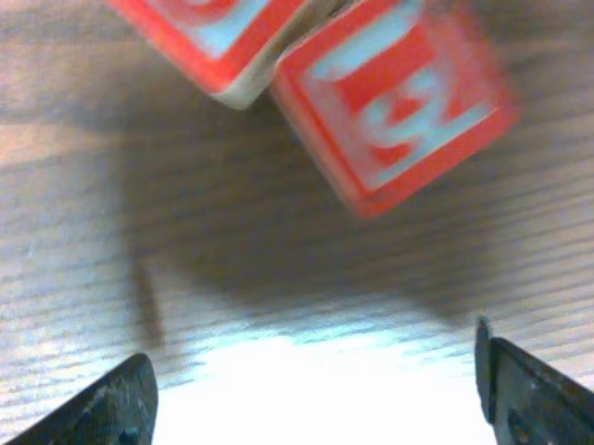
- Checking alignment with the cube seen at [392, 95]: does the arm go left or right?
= right
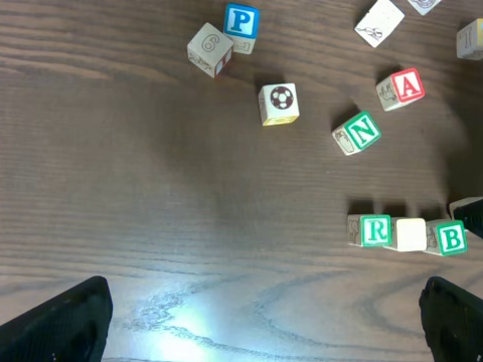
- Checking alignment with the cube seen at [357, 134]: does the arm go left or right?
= right
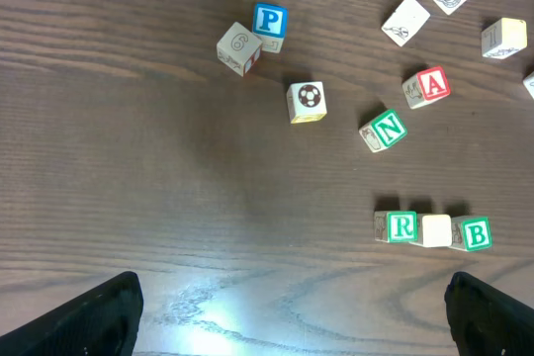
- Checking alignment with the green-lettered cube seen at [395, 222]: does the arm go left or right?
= right
